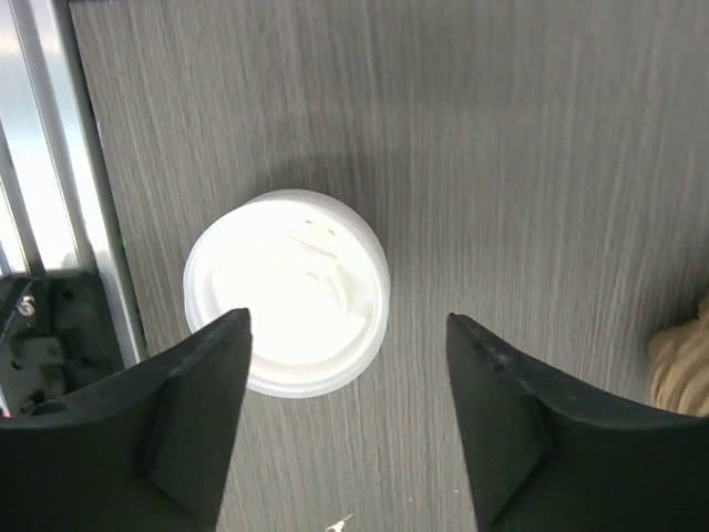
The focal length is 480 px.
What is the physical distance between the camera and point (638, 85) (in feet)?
0.756

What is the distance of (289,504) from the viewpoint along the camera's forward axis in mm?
311

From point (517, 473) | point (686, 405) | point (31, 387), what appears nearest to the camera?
point (517, 473)

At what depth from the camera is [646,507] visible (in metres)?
0.054

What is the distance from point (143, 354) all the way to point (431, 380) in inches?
6.70

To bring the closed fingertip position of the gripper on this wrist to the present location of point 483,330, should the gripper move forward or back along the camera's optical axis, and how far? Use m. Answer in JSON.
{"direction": "back", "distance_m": 0.022}

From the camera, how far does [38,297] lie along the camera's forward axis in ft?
0.845

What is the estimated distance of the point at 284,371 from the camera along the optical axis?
8.81 inches

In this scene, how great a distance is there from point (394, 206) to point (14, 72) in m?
0.195

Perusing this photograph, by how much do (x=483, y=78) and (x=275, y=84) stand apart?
0.101 metres

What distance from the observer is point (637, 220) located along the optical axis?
25.1 centimetres

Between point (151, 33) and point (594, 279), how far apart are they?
259 millimetres

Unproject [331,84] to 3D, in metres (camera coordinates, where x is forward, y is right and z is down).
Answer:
(0.232, -0.011, -0.088)

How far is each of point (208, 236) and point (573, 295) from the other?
195mm

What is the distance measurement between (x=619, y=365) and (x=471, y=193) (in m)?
0.138

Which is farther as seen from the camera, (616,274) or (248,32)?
(616,274)

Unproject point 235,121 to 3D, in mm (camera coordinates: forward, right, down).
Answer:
(237, -59, -72)

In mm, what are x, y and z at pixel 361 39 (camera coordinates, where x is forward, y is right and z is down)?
(226, 3, -107)

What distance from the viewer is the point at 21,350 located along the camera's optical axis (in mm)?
267

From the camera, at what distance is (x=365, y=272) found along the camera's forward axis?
0.211m

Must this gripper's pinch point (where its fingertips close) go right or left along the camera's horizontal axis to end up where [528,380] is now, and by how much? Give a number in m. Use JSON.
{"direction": "right", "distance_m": 0.036}

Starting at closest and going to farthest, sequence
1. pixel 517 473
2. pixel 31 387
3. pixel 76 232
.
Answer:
1. pixel 517 473
2. pixel 76 232
3. pixel 31 387

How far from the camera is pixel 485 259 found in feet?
0.848

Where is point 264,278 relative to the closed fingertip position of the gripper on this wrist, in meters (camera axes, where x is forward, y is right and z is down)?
(0.064, -0.038, -0.013)

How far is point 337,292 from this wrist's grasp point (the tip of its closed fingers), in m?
0.066

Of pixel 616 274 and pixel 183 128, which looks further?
pixel 616 274

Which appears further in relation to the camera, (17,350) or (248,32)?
(17,350)
